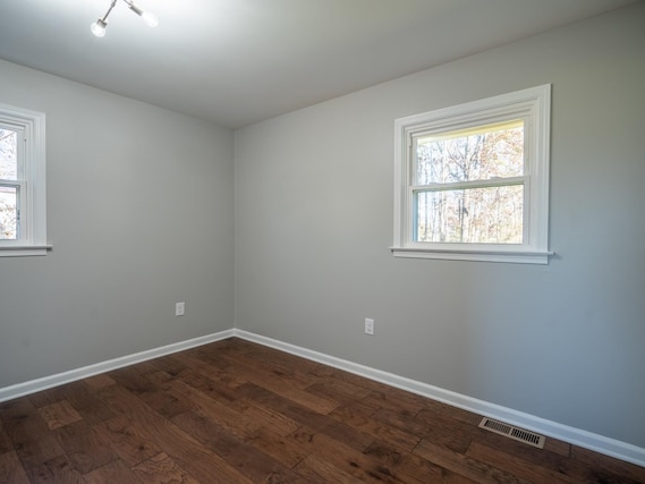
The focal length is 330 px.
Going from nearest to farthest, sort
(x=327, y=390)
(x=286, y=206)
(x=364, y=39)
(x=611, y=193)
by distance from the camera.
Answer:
(x=611, y=193), (x=364, y=39), (x=327, y=390), (x=286, y=206)

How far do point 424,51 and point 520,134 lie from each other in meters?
0.84

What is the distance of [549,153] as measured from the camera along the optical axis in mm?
1917

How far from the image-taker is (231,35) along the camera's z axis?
2050mm

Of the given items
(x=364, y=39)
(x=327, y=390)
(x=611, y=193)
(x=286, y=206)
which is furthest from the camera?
(x=286, y=206)

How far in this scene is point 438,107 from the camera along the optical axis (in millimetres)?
2360

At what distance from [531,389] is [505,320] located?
1.43 ft

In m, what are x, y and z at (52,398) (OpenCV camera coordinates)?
(-1.95, 1.13, 2.45)

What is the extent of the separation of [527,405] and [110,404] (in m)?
2.80

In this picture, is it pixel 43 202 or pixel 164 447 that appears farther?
pixel 43 202

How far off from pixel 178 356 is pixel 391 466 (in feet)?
7.72

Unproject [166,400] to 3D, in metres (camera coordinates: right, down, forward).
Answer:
(-1.12, 1.14, 2.40)

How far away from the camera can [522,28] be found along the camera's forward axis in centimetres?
190

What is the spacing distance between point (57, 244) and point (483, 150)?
3.31 m

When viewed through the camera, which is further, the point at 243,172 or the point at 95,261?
the point at 243,172

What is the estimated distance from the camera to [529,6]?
1.71 m

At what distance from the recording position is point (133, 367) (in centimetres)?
298

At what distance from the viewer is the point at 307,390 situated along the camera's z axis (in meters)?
2.53

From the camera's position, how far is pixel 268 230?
3538 millimetres

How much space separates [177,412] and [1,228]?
1.86 metres

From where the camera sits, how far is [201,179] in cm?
356

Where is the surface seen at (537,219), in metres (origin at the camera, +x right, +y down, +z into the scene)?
(1.33, -0.14, 1.96)
